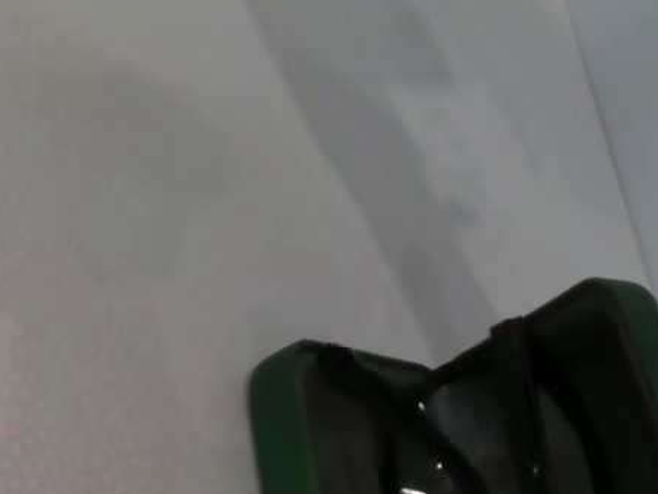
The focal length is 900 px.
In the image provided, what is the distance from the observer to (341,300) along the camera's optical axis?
0.250m

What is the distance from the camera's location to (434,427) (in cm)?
22.8

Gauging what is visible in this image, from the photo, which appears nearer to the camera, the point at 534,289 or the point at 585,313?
the point at 585,313

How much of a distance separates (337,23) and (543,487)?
0.182 meters

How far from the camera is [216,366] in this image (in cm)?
20.1

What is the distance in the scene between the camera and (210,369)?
0.656 feet

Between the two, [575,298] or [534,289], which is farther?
[534,289]

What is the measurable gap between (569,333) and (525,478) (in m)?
0.035

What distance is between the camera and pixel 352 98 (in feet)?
1.002

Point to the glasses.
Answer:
(480,458)

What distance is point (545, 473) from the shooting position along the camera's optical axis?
0.208 metres

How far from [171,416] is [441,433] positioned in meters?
0.073

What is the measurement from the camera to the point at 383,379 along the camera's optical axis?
0.735 feet

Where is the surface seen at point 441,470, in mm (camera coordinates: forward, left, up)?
(221, -27, -54)

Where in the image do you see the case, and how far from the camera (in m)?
(287, 400), 0.200 m

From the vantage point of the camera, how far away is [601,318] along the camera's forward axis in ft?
0.680

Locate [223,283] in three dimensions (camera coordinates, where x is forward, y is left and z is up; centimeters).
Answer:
(21.5, 2.5, -0.9)

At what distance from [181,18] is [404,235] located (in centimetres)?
10.0

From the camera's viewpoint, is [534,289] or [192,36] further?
[534,289]
